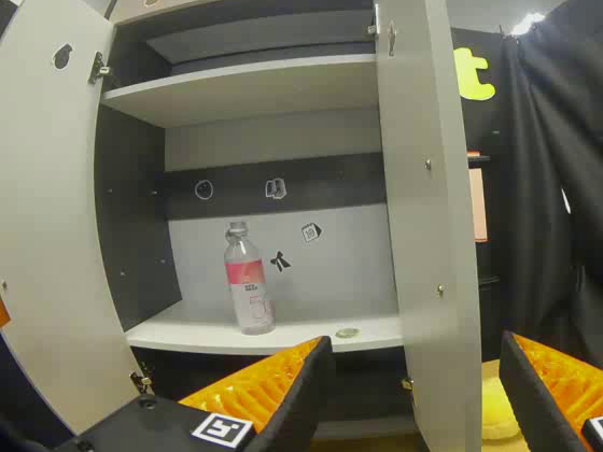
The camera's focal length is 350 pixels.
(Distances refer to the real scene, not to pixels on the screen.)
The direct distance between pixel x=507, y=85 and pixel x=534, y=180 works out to 43.2 centimetres.
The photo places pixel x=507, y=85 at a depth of 96.9 centimetres.
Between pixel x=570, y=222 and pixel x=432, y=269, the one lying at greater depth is pixel x=570, y=222.
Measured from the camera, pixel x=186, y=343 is 49.0 centimetres away.
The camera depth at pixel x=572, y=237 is 80.9 centimetres.
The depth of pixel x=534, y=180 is 88.4 centimetres.
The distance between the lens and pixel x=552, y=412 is 6.5 centimetres.
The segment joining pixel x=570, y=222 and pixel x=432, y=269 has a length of 90.9 centimetres.
